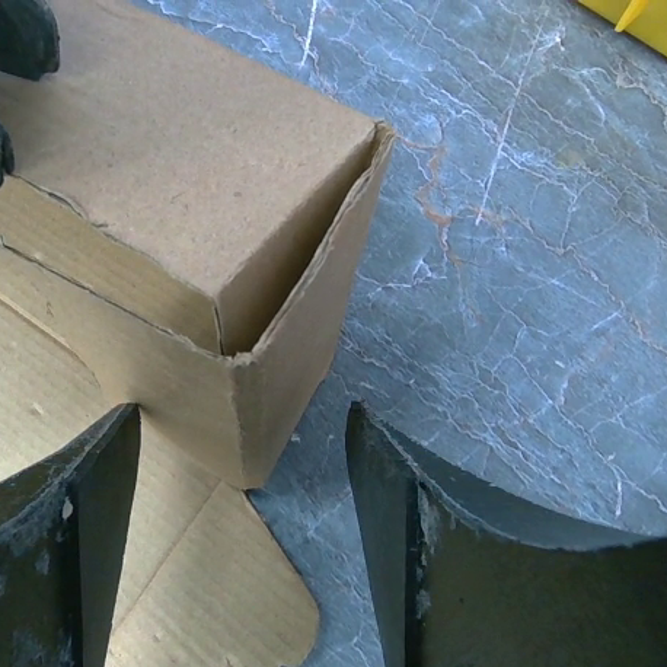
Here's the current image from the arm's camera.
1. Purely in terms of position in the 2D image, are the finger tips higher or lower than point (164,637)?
higher
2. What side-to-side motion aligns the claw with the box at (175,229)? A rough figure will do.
left 9 millimeters
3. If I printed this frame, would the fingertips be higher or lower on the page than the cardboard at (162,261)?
lower
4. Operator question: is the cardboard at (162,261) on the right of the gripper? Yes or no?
no
